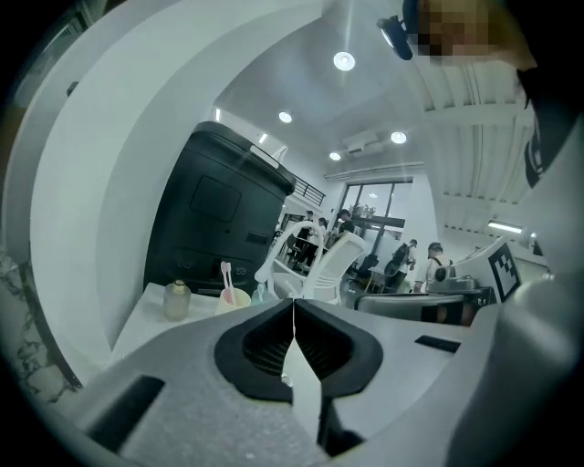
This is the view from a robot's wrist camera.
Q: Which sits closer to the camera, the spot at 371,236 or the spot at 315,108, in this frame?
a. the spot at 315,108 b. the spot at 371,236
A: a. the spot at 315,108
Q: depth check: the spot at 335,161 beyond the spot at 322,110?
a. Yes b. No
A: a. Yes
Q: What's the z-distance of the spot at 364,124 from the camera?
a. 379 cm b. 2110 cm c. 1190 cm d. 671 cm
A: a. 379 cm
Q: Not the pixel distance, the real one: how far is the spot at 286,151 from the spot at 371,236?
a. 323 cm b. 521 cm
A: b. 521 cm
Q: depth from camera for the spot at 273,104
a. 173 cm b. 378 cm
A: b. 378 cm
